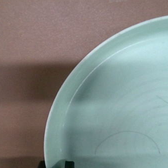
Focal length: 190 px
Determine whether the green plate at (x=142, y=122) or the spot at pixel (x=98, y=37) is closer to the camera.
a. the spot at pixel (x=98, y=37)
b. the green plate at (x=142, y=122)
a
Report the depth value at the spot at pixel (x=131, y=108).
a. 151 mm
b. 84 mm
a
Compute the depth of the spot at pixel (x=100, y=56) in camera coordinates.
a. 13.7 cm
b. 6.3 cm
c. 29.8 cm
a
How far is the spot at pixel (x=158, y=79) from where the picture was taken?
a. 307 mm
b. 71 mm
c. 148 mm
c
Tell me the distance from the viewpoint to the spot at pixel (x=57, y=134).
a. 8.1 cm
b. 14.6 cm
b
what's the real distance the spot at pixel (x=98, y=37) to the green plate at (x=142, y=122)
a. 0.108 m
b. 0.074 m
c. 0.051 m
b
